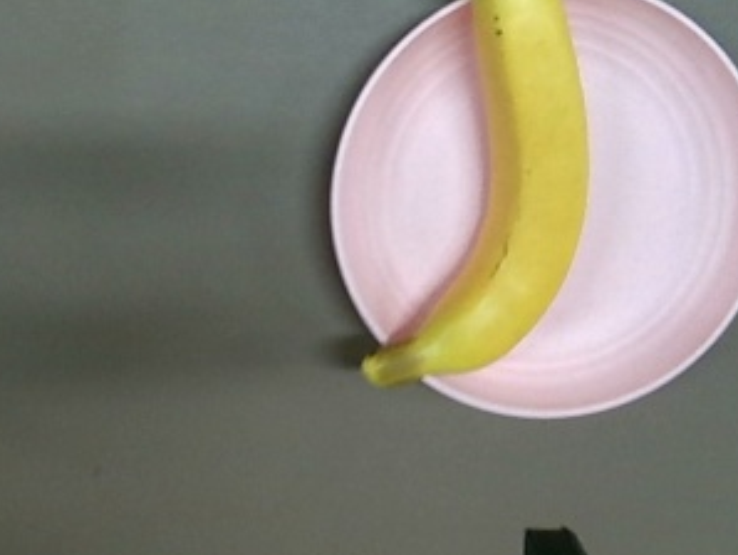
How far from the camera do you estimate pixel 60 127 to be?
427mm

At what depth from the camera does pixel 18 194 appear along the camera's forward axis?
431 millimetres

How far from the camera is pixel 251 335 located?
454mm

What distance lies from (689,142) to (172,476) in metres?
0.288

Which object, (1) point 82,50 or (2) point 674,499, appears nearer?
(1) point 82,50

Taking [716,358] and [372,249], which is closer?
[372,249]

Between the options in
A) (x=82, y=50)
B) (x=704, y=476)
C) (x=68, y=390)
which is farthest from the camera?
(x=704, y=476)

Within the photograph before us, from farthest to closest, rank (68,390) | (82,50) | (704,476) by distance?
(704,476) → (68,390) → (82,50)

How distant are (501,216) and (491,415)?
0.108 meters

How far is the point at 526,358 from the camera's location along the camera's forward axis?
1.498 feet

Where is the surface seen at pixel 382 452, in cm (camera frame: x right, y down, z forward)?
(0.6, 8.3, 47.0)

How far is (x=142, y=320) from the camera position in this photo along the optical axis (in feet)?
1.470

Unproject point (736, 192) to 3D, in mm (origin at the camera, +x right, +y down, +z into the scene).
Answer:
(166, -39, 442)

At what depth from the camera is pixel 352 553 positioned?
0.479 m

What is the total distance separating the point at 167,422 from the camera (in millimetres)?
459

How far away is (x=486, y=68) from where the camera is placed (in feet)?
1.296

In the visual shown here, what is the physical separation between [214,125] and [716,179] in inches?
9.06

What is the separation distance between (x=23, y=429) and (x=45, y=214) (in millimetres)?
105

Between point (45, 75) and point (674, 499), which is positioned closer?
point (45, 75)

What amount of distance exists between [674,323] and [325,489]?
0.596 feet

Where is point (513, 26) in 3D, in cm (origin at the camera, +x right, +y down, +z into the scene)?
(5.6, -9.8, 37.1)

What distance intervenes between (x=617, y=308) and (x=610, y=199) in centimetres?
5.1

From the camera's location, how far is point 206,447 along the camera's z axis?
46.3 centimetres
